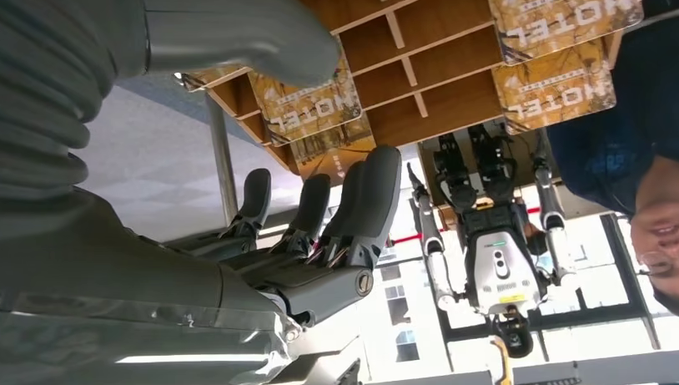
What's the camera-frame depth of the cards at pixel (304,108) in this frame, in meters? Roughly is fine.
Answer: 0.20 m
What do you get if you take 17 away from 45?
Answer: 28
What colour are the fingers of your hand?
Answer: Dark grey
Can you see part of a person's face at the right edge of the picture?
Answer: Yes, part of a person's face is visible there.
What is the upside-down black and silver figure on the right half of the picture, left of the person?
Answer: A humanoid robot
